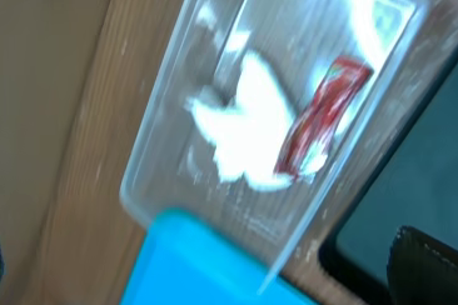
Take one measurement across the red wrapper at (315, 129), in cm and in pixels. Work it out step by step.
Actual size: about 13.1 cm
Edges: (292, 176), (352, 60)
Apparent size = sqrt((352 - 292)^2 + (176 - 60)^2) = 131 px
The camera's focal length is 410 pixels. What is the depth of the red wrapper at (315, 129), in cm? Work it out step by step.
Depth = focal length * actual size / apparent size = 410 * 13.1 / 131 = 41.0 cm
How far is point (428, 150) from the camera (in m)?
0.37
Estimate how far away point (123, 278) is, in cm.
60.8
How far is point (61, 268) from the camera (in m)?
0.68
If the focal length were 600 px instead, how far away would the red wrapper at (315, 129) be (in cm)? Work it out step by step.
Depth = focal length * actual size / apparent size = 600 * 13.1 / 131 = 60.0 cm
